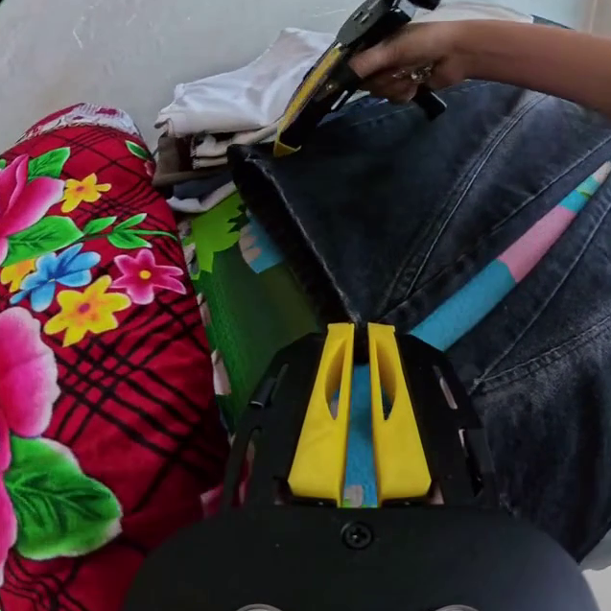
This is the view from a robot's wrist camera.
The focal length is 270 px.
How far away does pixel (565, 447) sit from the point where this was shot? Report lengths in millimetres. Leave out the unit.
135
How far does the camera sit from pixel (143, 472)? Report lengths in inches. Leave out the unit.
5.1
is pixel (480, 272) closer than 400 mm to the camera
Yep.
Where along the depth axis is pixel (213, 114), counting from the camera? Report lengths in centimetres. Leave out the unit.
32.4
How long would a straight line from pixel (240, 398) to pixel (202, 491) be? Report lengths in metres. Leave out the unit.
0.107
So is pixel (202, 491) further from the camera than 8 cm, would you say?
Yep.
